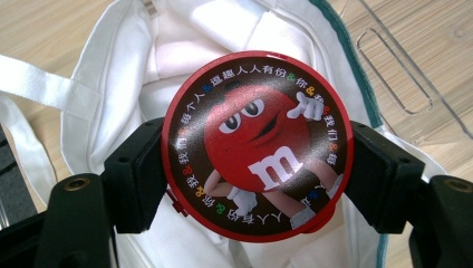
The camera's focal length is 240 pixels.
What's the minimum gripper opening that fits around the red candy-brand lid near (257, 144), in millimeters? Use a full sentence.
Measured across, the red candy-brand lid near (257, 144) comes to 67 mm.
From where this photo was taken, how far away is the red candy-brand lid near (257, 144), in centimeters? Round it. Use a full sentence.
The red candy-brand lid near (257, 144) appears at a camera distance of 8 cm.
